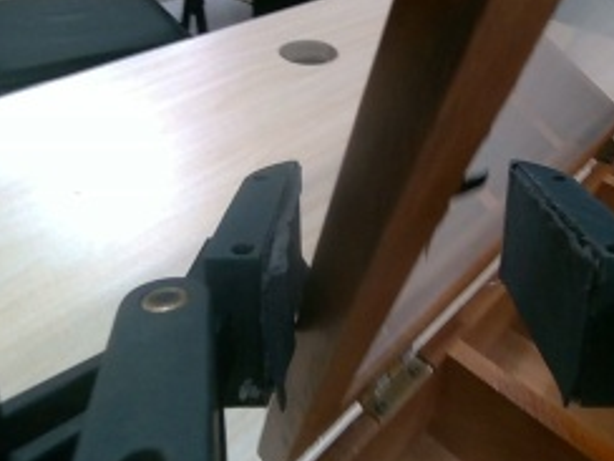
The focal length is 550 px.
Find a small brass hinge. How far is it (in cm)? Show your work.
Pixel: (391, 391)
Edges: (370, 412), (422, 360)
Size in pixels = sqrt((422 - 370)**2 + (412 - 360)**2) = 74 px
True size ~ 2.3 cm
Depth = focal length * true size / size in pixels = 550 * 2.3 / 74 = 17.1 cm
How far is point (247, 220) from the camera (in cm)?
8.1
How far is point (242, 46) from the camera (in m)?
0.461
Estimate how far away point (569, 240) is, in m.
0.075
